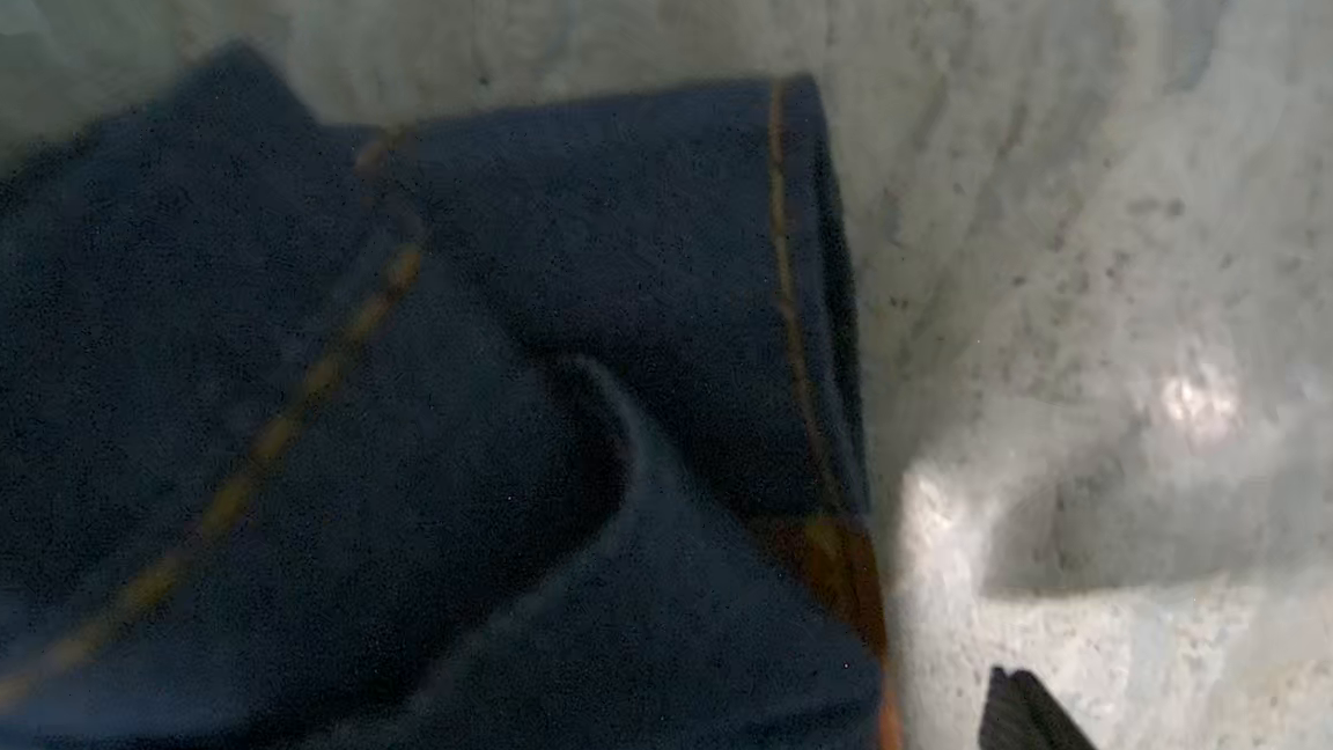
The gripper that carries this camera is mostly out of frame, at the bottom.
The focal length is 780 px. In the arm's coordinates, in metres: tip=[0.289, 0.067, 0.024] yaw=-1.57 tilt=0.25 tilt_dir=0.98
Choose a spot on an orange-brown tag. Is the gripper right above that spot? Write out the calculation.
Orange-brown tag: at (845, 559)
Where the gripper would land: (778, 598)
Error right in the image ≈ 0.010 m
Error up in the image ≈ 0.017 m
Image right, in the arm's axes = (cos(yaw), sin(yaw)) = (cos(-1.57), sin(-1.57)) = (0.001, -1.000)
Image up, in the arm's axes = (-sin(yaw), cos(yaw)) = (1.000, 0.001)
Move = error right × image right + error up × image up = 0.010 × (0.001, -1.000) + 0.017 × (1.000, 0.001) = (0.017, -0.010) m
Target = tip + move = (0.289, 0.067) + (0.017, -0.010) = (0.306, 0.057) m
Distance to move = √(0.017² + (-0.010)²) = 0.01972 m
Lined up (within 0.02 m)? 0.01972 < 0.02, so yes
